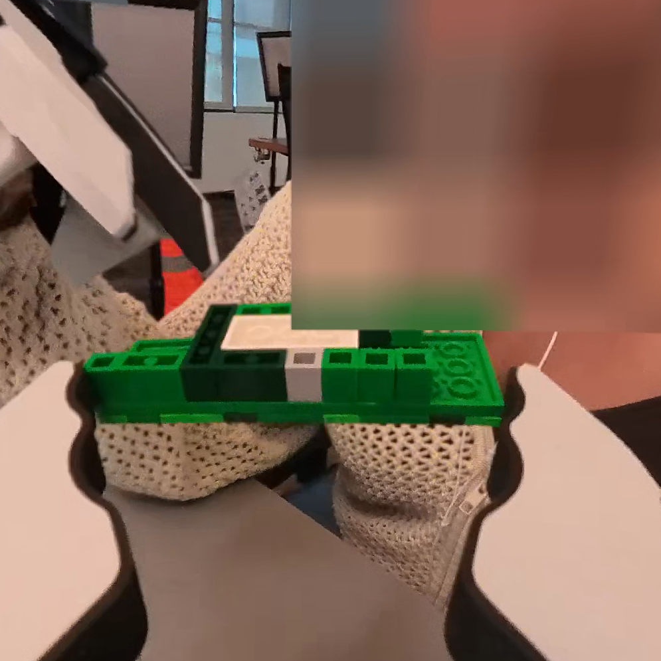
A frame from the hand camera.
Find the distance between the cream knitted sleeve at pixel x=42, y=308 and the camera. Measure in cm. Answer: 28.0 cm
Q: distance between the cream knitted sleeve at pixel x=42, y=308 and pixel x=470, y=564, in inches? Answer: 10.8 in
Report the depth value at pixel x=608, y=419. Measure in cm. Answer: 29.7 cm
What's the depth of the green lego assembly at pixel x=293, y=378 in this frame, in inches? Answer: 4.6 in
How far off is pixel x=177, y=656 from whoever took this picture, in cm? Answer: 26.5 cm
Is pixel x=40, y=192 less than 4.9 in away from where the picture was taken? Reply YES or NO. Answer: NO
